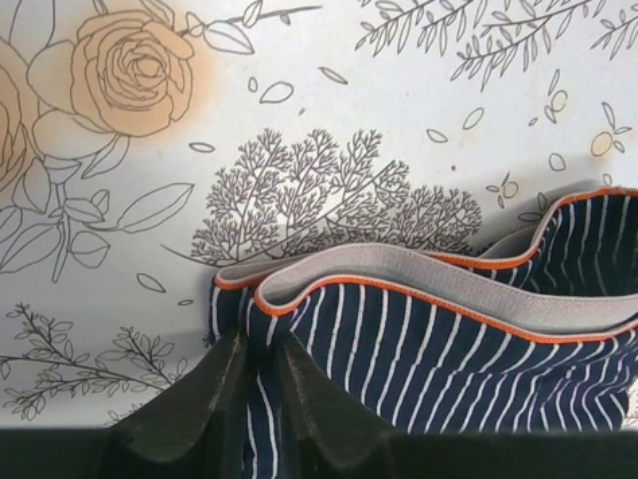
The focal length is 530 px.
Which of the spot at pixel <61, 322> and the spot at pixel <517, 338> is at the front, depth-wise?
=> spot at pixel <61, 322>
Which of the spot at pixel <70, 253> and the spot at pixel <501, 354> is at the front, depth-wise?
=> spot at pixel <70, 253>
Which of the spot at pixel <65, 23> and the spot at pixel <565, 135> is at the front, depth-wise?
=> spot at pixel <65, 23>
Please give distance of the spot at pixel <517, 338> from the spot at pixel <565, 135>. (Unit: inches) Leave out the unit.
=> 2.6
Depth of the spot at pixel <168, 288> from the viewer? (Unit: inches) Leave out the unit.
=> 5.3
